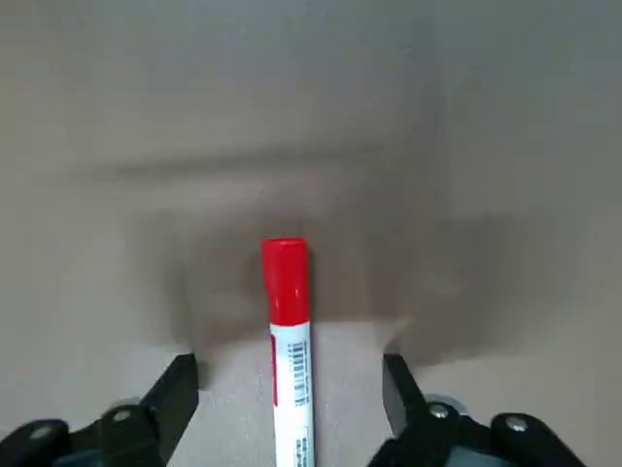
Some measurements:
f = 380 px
Would the jaws have to travel up or down in the wrist-cam image to be aimed directly at the marker located at (286, 321)?
Answer: up
Quick one: depth of the marker located at (286, 321) in millimeters?
Answer: 133 millimetres
